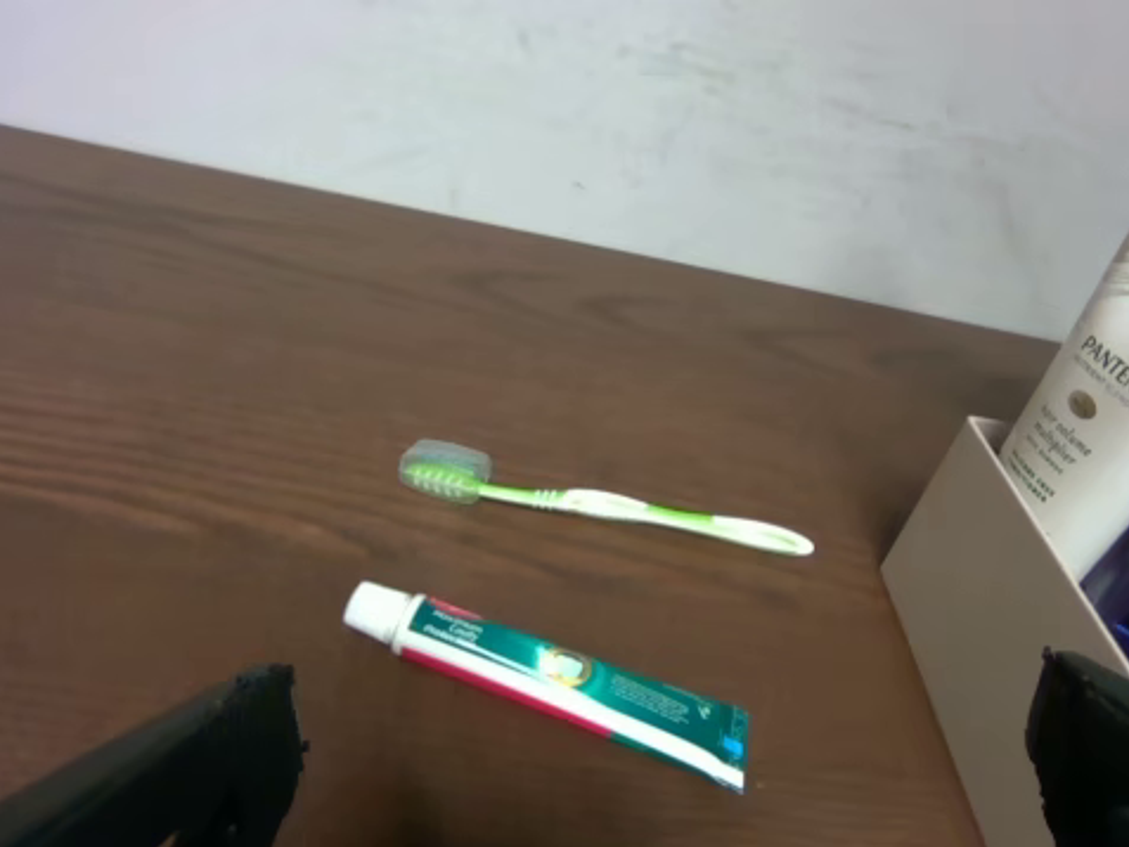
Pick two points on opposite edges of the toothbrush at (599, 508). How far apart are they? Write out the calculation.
Physical span ≈ 18.0 cm
Edge pixels: (400, 459), (785, 555)
Span in pixels = sqrt((785 - 400)^2 + (555 - 459)^2) = 397 px
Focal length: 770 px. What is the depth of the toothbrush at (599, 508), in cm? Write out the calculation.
Depth = focal length * physical span / span in pixels = 770 * 18.0 / 397 = 34.9 cm
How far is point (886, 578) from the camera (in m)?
0.358
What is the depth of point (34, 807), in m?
0.063
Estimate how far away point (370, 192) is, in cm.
56.0
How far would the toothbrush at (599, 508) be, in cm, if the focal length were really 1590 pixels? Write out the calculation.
Depth = focal length * physical span / span in pixels = 1590 * 18.0 / 397 = 72.1 cm
